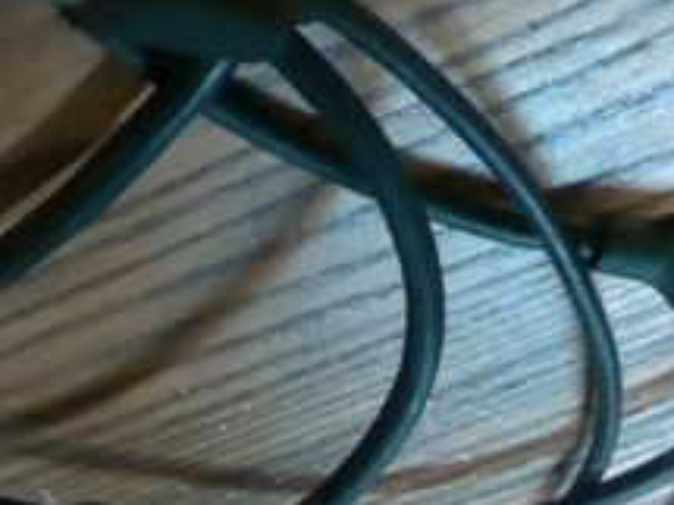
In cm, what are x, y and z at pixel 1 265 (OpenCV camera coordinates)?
(-3.8, 0.1, 11.7)

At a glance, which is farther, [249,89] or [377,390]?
[377,390]

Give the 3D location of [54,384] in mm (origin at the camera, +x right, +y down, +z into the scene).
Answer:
(-38, 18, 141)

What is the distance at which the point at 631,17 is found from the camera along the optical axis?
4.29 inches

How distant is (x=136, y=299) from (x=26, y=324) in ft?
0.05

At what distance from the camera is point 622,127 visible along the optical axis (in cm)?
11.8

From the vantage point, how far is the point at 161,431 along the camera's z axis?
14.8cm

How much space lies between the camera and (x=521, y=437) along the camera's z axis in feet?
0.51

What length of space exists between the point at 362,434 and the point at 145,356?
3.4 cm

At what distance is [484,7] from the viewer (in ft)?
0.35

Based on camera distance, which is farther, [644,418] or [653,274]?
[644,418]

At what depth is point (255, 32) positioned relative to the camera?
0.08 meters

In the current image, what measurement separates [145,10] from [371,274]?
6.4 centimetres

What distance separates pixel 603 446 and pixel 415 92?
72 millimetres

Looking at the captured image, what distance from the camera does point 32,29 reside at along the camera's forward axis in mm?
106

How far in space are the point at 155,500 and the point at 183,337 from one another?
3.5 cm

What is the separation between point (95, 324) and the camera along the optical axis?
5.27 inches

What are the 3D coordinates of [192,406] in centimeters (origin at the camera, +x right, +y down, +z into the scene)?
(-2.0, 2.1, 14.5)

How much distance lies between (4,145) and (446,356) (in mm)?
64

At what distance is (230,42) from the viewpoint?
0.264 feet
